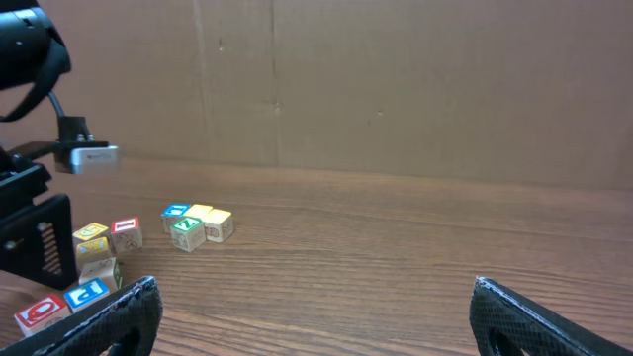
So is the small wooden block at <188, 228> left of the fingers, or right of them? left
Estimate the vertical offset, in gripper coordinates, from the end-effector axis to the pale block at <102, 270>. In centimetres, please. down: 15.5 cm
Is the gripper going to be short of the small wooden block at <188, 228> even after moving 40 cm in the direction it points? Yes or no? no
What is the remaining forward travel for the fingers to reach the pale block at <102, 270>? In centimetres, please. about 18.7 cm
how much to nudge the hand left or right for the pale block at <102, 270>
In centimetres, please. left: 22.2 cm
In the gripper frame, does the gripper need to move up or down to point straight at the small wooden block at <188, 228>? down
